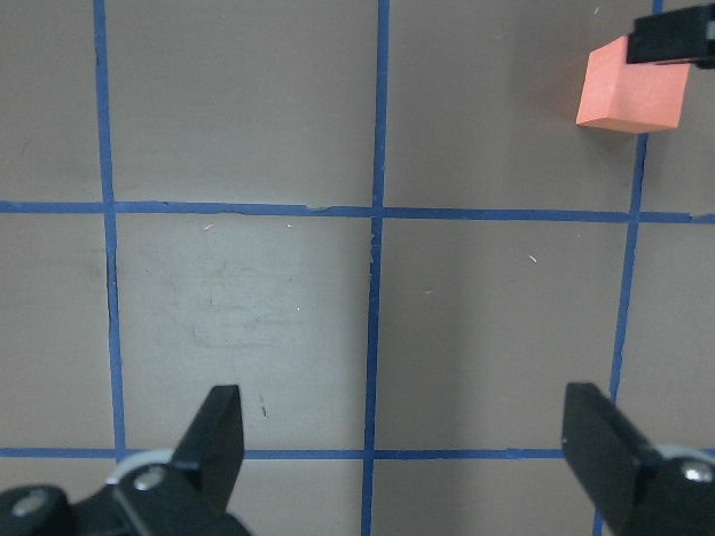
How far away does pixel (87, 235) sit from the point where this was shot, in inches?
It's 18.7 inches away.
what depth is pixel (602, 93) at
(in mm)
Depth: 445 millimetres.
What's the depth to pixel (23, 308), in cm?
47.9 centimetres from the camera.
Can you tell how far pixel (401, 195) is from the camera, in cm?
Its depth is about 48.2 centimetres.
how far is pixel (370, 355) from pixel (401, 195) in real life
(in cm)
~15.2 centimetres
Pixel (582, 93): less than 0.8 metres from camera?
yes
